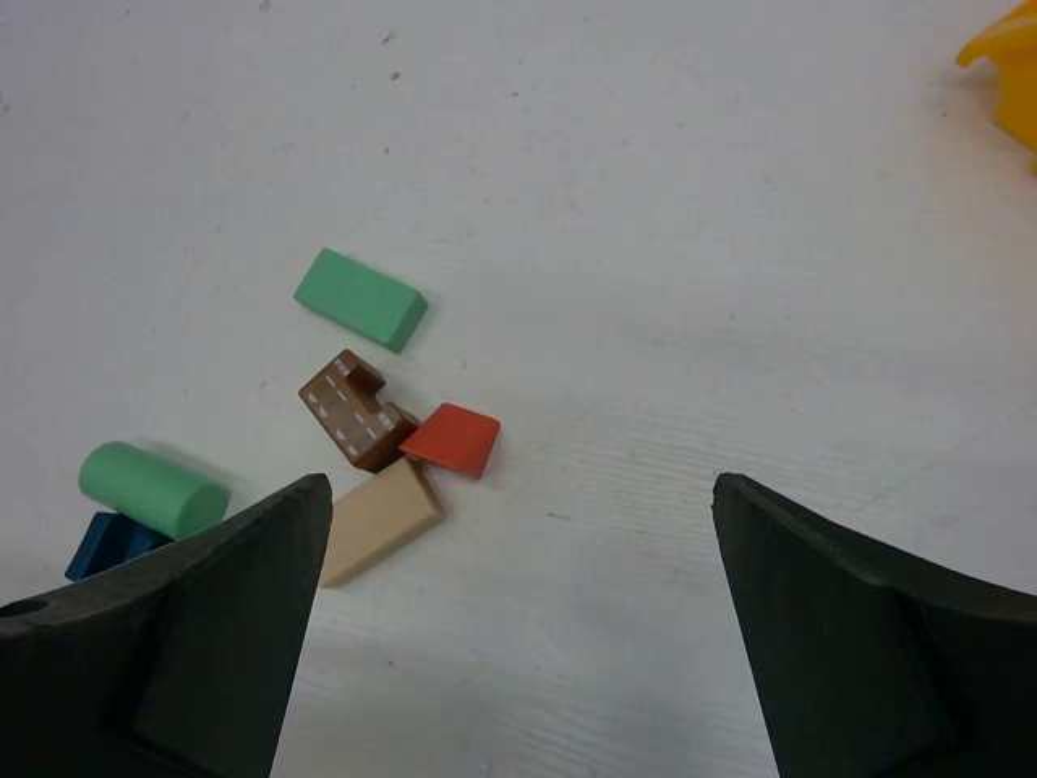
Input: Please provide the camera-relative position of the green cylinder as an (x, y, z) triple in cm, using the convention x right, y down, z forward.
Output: (-15.5, 4.1, 26.7)
